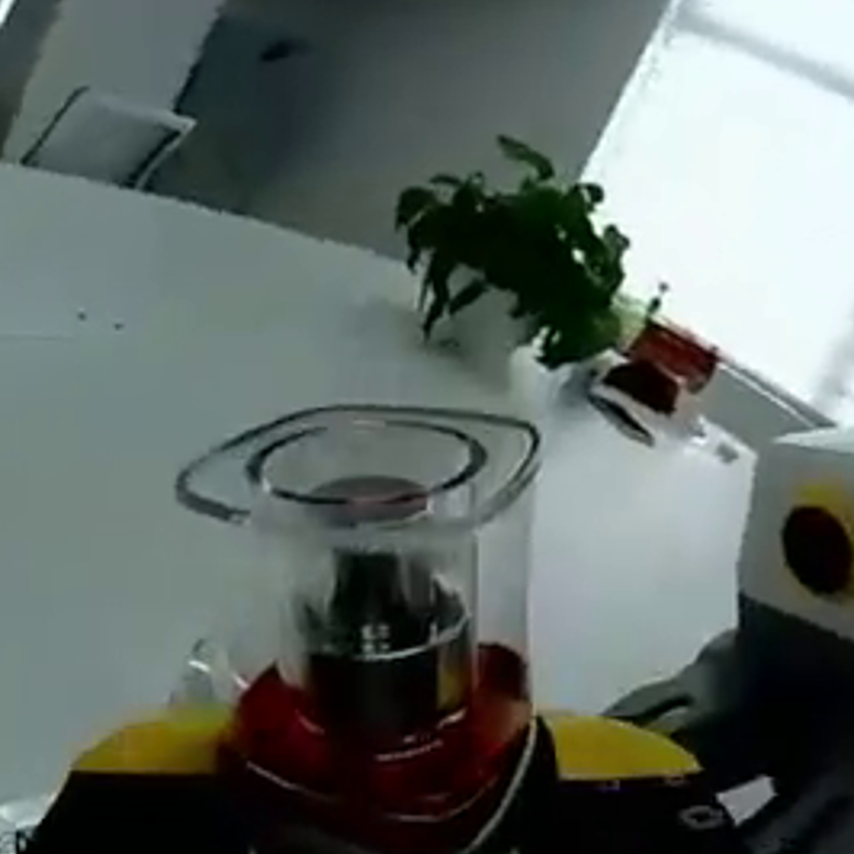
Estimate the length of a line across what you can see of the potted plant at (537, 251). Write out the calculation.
True size ~ 33.3 cm
Endpoints: (406, 238), (620, 260)
Apparent size = sqrt((620 - 406)**2 + (260 - 238)**2) = 215 px
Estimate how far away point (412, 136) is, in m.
2.732
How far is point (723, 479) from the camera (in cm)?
113.4
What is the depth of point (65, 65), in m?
2.213
